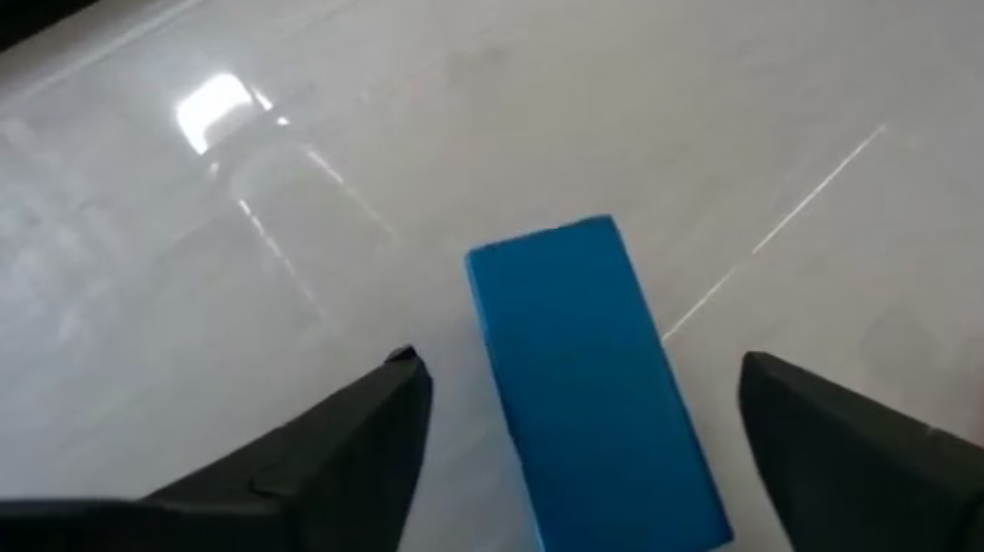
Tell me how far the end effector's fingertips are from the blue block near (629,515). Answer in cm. The fingertips are 2.7 centimeters from the blue block near (629,515).
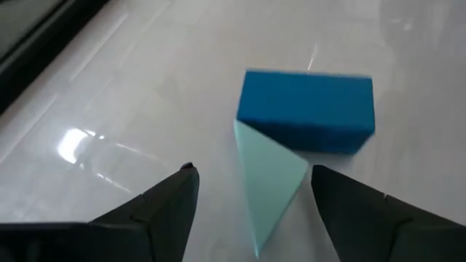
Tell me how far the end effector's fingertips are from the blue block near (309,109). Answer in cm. The fingertips are 3.8 centimeters from the blue block near (309,109).
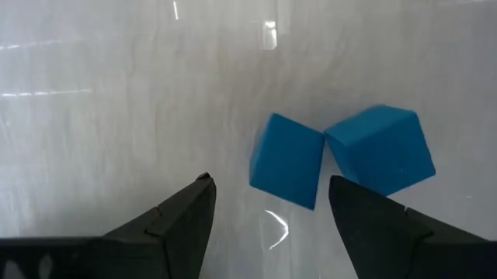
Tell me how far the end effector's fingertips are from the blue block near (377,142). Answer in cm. The fingertips are 4.5 centimeters from the blue block near (377,142).
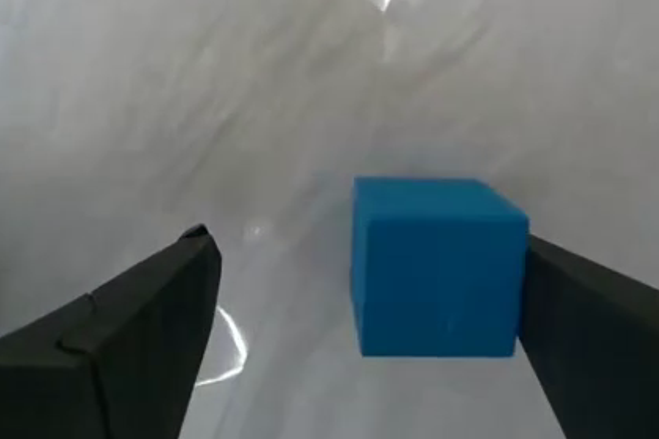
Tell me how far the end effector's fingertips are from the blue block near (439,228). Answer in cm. The fingertips are 2.4 centimeters from the blue block near (439,228).
